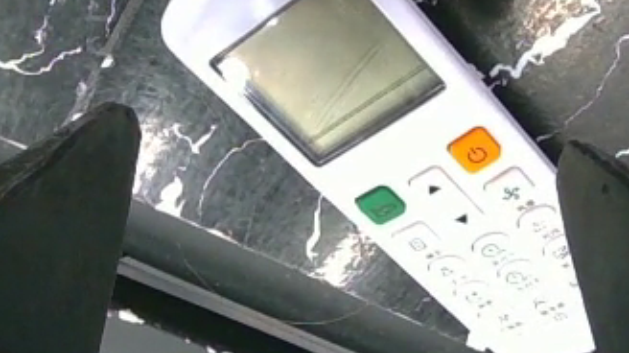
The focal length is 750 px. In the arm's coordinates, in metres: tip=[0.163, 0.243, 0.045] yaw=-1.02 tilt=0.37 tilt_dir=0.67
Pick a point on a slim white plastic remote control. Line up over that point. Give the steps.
Slim white plastic remote control: at (292, 22)
Going straight down, the gripper lands at: (348, 115)
Error right in the image ~ -0.011 m
Error up in the image ~ 0.023 m
Image right, in the arm's axes = (cos(yaw), sin(yaw)) = (cos(-1.02), sin(-1.02)) = (0.523, -0.852)
Image up, in the arm's axes = (-sin(yaw), cos(yaw)) = (0.852, 0.523)
Move = error right * image right + error up * image up = -0.011 * (0.523, -0.852) + 0.023 * (0.852, 0.523) = (0.014, 0.021) m
Target = tip + move = (0.163, 0.243) + (0.014, 0.021) = (0.177, 0.264) m
Length of the move = sqrt(0.014**2 + 0.021**2) = 0.025 m
Already lined up (within 0.02 m)? 0.025 >= 0.02, so no
